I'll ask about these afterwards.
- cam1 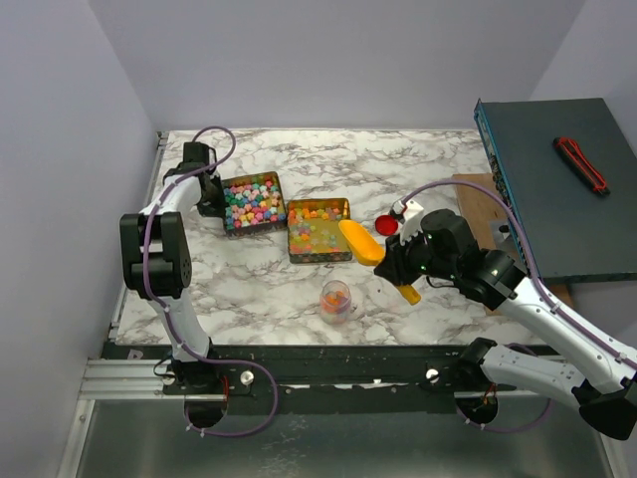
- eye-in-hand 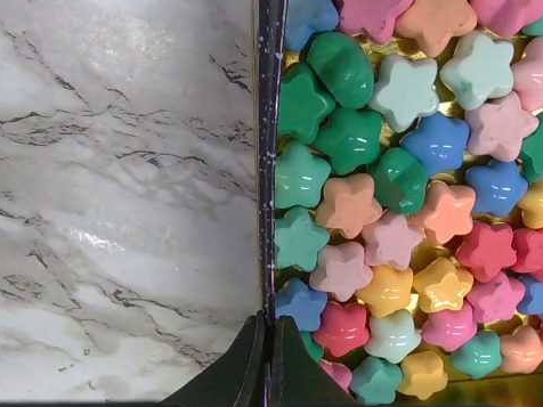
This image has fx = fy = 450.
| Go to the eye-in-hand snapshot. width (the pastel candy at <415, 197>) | 2 cm. |
